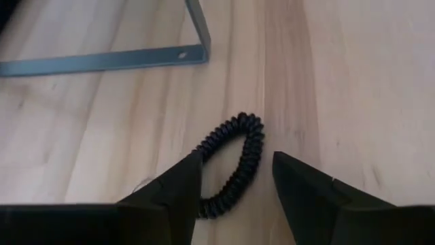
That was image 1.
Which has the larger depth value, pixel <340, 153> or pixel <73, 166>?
pixel <73, 166>

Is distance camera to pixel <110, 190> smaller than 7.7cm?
no

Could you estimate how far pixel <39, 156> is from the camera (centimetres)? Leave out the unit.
14.6

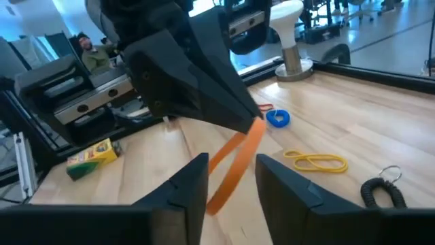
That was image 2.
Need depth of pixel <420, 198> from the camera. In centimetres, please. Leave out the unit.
21.3

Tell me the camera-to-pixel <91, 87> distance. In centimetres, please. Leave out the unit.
14.0

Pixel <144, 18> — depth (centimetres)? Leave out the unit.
13.9

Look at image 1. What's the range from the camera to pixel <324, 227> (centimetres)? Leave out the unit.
6.5

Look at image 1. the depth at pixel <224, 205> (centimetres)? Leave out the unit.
10.3

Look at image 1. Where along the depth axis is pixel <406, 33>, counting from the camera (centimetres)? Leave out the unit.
12.2

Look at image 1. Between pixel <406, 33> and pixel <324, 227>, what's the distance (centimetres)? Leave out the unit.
12.4

